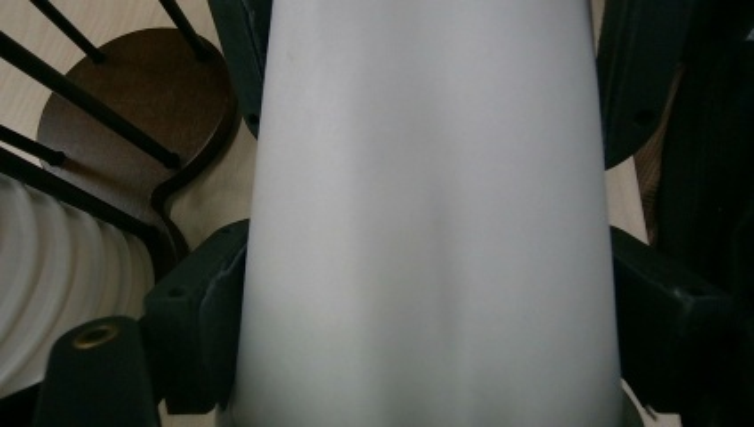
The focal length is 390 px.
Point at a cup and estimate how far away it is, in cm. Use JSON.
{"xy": [427, 178], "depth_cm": 5.1}
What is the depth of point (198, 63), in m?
0.208
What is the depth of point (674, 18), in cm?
5.7
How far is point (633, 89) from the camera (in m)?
0.064
